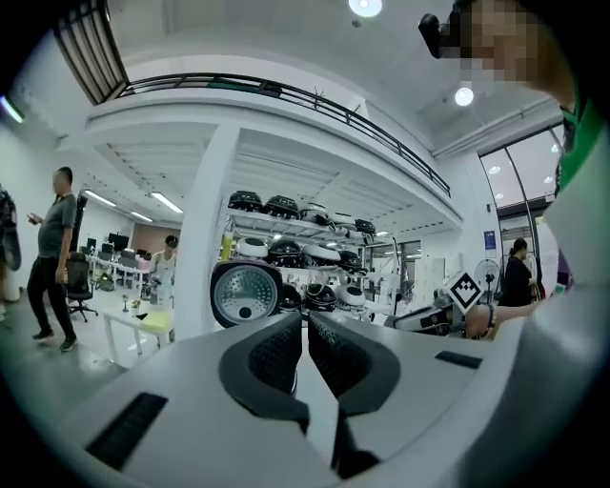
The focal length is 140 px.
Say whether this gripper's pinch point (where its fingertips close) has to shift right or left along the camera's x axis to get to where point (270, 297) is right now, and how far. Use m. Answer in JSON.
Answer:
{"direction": "left", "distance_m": 0.149}

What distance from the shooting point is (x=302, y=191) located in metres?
2.817

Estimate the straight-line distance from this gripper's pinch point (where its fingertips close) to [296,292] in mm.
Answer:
1382

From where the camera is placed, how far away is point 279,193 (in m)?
2.978

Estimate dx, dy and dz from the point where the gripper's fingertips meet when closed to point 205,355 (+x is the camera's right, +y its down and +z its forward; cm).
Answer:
(-5.9, 0.4, -5.8)

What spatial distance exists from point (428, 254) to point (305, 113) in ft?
17.079

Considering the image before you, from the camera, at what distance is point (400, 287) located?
192.62 inches

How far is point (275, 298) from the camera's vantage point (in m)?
0.543

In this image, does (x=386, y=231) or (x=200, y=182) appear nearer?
(x=200, y=182)

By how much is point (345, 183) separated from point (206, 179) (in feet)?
6.213

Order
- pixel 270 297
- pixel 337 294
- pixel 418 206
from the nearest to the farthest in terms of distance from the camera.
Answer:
pixel 270 297
pixel 337 294
pixel 418 206

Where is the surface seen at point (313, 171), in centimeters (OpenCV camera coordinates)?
(11.8, -114.2, 217.3)

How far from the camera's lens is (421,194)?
2077 millimetres

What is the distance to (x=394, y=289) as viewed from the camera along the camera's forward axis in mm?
1680

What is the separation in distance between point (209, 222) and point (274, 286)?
76.1cm

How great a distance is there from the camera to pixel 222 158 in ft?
3.278

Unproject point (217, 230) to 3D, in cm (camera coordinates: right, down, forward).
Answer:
(-70.5, -9.4, 104.7)

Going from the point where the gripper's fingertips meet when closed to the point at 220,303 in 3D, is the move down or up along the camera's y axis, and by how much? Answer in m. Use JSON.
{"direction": "down", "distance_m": 0.177}

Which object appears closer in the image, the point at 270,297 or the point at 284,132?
the point at 270,297

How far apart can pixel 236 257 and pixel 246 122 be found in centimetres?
129.9

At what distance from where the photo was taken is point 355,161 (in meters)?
1.536

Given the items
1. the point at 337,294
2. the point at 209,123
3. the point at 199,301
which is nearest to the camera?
the point at 199,301

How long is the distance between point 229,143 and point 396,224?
4815 mm

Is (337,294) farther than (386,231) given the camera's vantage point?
No

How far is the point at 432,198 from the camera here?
7.350 feet

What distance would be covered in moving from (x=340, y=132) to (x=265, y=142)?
2.853ft

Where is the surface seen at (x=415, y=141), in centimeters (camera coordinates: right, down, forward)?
(333.4, -307.1, 322.3)
